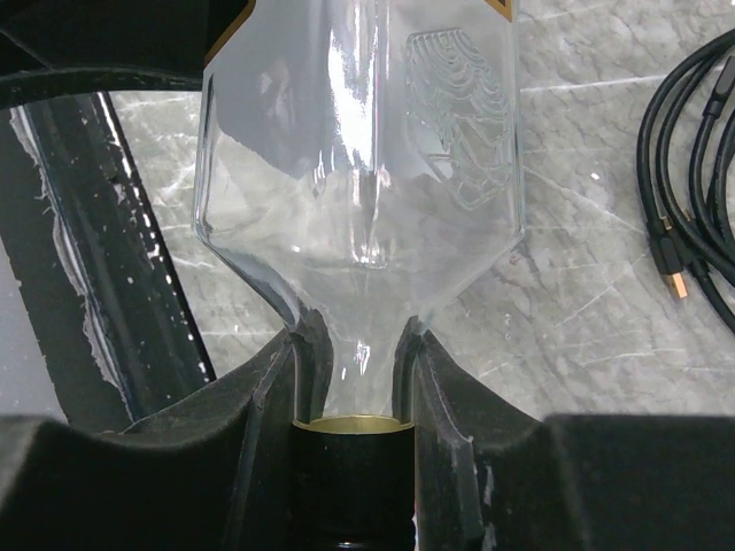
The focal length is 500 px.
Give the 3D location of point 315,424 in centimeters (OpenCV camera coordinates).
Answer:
(-1.2, 3.4, 11.5)

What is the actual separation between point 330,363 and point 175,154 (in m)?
0.26

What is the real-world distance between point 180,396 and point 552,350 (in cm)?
22.9

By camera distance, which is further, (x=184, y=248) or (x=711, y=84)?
(x=184, y=248)

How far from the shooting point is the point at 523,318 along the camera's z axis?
266mm

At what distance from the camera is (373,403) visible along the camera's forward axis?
12.0 cm

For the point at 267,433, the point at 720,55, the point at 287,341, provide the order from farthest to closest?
the point at 720,55, the point at 287,341, the point at 267,433

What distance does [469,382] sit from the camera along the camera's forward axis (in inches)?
3.77

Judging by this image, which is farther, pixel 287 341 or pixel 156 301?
pixel 156 301

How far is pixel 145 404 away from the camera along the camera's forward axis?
0.33 metres

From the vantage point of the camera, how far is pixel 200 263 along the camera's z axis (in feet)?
1.05

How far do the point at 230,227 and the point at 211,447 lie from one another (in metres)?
0.07

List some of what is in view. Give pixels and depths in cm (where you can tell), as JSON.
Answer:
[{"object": "black cable", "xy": [721, 204]}, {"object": "dark cap", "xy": [353, 458], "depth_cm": 10.6}]

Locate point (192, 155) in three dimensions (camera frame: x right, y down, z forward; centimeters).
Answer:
(-11.4, -7.8, 32.5)

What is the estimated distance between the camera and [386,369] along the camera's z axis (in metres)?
0.12

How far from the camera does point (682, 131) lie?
9.63 inches

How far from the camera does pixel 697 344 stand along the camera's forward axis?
24.3cm

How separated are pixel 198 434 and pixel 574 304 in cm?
23.3
